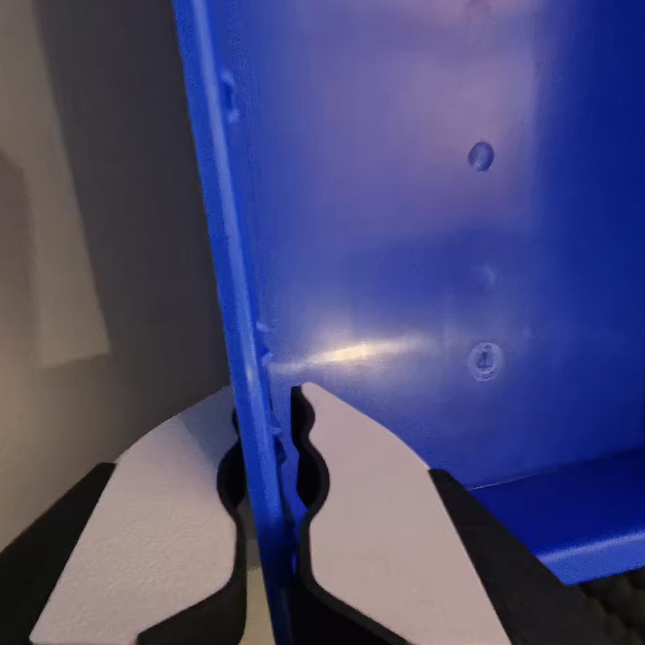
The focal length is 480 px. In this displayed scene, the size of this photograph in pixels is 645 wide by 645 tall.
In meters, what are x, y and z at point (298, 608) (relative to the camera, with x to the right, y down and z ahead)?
(-0.004, 0.046, 0.068)

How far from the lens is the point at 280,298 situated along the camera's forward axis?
0.580 feet

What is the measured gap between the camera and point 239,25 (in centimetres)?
17.2

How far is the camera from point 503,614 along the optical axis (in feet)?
0.209

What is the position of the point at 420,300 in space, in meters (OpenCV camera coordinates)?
(0.036, -0.006, 0.191)

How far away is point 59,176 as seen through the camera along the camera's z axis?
0.160 meters

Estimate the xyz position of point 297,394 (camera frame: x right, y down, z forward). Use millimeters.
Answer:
(-7, 19, 120)

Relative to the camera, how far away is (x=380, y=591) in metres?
0.065

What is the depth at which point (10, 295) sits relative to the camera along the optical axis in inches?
6.12

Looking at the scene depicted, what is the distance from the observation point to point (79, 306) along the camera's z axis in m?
0.161

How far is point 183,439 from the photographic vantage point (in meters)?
0.097

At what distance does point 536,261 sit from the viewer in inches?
8.03
